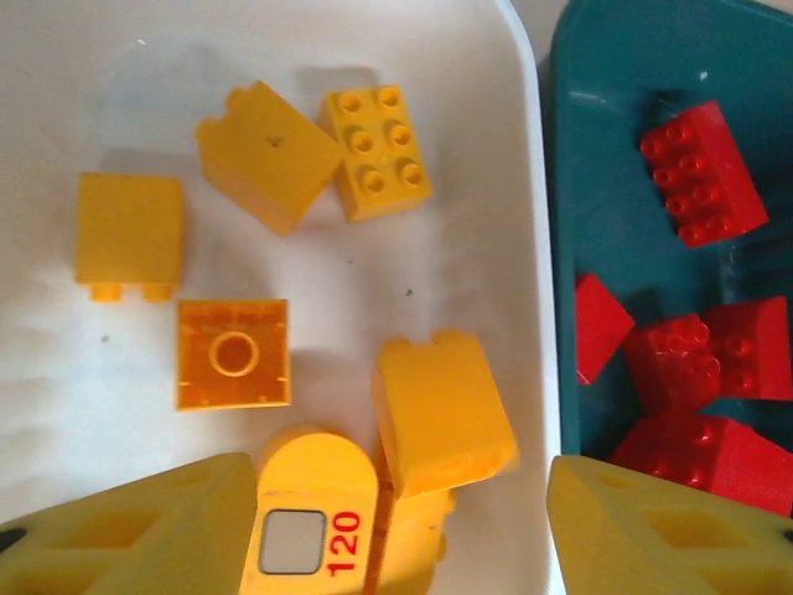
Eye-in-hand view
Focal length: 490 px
- How far does the arm still need to advance before the fingertips are even with the white bin located at (372,286) in centimeters?
- 11.3 centimeters
- Is the red legos located at (694,174) left or right of the gripper, and by how much in centimeters?
- Right: 14.3 centimeters
- How far in the gripper's pointing direction does the red legos located at (694,174) lie beyond the fingertips in centimeters?
- 17.0 centimeters
- Side offset from my fingertips to the white bin located at (372,286) in centimeters?
- Left: 1.1 centimeters
